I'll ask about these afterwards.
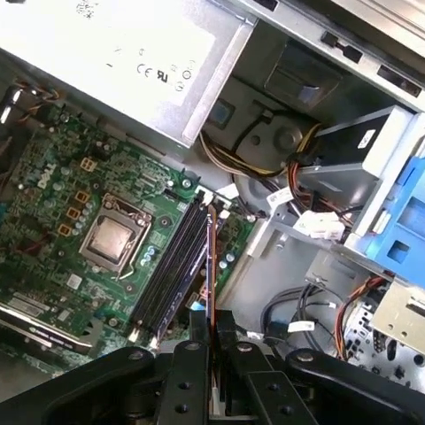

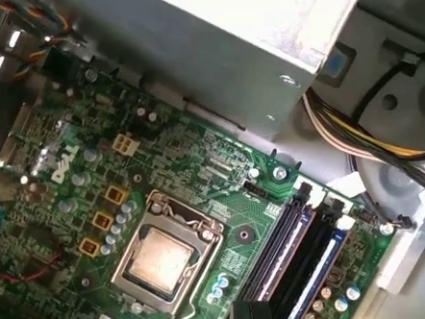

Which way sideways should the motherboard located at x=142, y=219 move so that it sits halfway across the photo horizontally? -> right
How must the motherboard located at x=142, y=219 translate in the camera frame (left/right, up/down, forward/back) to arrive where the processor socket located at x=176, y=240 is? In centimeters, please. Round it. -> right: 2 centimetres, down: 1 centimetre, back: 0 centimetres
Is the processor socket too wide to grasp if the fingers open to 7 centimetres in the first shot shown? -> nope
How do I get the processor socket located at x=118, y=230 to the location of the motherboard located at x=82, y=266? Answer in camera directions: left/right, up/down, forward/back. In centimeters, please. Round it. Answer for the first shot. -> left: 4 centimetres, down: 4 centimetres, forward: 1 centimetre
